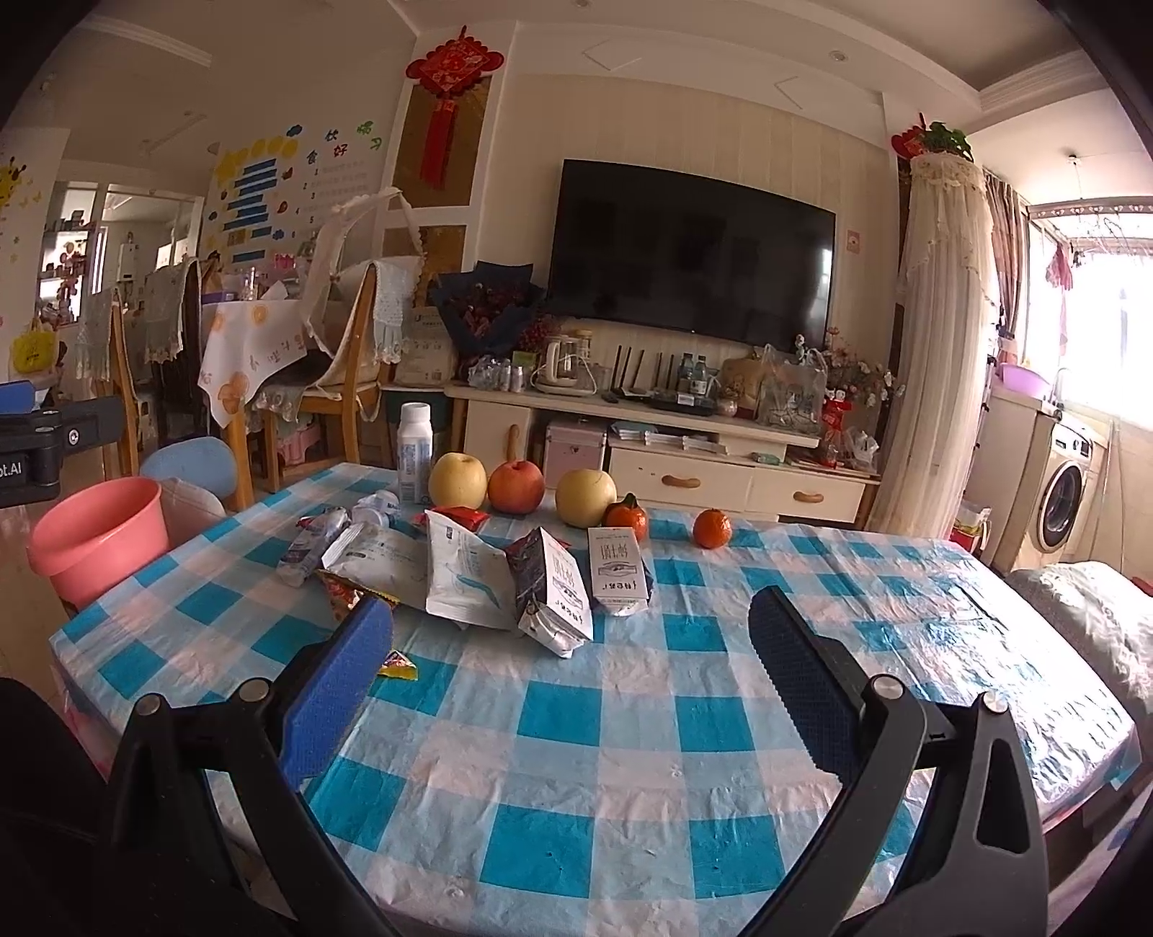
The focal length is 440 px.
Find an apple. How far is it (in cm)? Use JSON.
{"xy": [518, 483], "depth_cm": 57.8}
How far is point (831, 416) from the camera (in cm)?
152.3
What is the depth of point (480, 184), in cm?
163.2
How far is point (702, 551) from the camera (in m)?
0.547
